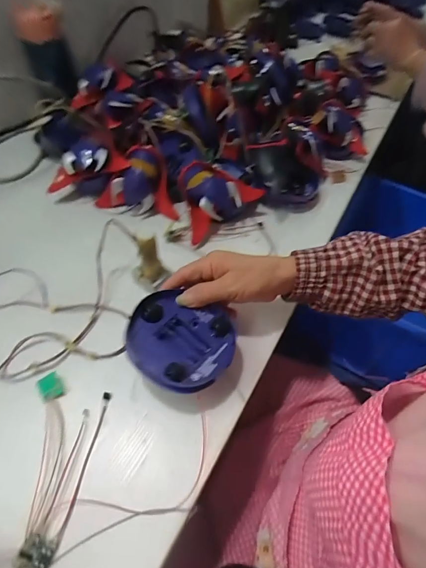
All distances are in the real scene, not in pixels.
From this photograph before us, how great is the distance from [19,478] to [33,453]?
0.071ft

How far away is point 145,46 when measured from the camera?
0.687m

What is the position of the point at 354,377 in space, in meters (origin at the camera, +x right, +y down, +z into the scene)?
(0.321, 0.211, 0.768)

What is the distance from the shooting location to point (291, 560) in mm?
340

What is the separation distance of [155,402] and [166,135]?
1.331ft

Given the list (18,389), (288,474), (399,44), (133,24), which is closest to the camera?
(18,389)

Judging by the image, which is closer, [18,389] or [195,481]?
[195,481]

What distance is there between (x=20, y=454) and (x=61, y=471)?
4.5 centimetres

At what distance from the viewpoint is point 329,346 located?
77.0 cm

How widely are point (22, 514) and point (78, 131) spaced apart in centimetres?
48.3

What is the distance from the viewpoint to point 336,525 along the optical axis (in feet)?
0.766

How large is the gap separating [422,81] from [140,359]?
0.729 m

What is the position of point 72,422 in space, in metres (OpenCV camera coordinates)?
(-0.140, 0.138, 0.348)

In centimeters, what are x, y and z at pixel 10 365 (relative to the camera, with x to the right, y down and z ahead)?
(-21.7, 8.7, 37.5)

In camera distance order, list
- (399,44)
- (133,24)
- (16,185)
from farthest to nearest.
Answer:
(399,44), (133,24), (16,185)

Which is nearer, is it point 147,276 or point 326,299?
point 326,299

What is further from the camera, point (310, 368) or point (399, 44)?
point (399, 44)

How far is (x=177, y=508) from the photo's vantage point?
1.015ft

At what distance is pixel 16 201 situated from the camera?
1.740ft

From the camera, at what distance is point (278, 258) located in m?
0.369

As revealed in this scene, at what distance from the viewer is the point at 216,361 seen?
0.355 metres

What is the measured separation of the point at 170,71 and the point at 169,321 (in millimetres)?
456

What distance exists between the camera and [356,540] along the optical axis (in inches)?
8.25
